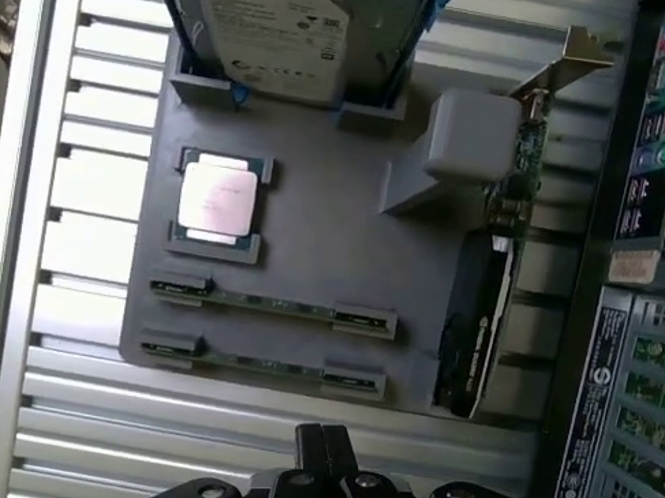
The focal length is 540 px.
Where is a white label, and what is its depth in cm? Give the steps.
Position in the image: (281, 23)
Edges: (207, 26), (344, 56)
Span in the image = √((344 − 207)² + (56 − 26)²) = 140 px
Actual span ≈ 6.3 cm
Distance = focal length × actual span ÷ span in the image = 540 × 6.3 ÷ 140 = 24.3 cm
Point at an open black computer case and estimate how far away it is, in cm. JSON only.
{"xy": [664, 126], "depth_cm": 28.5}
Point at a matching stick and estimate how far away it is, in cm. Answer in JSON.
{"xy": [261, 362], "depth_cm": 32.2}
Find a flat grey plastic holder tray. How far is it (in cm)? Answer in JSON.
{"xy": [295, 194], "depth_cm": 32.4}
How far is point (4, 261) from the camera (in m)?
0.34
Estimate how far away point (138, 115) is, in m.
0.33
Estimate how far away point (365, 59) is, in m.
0.24
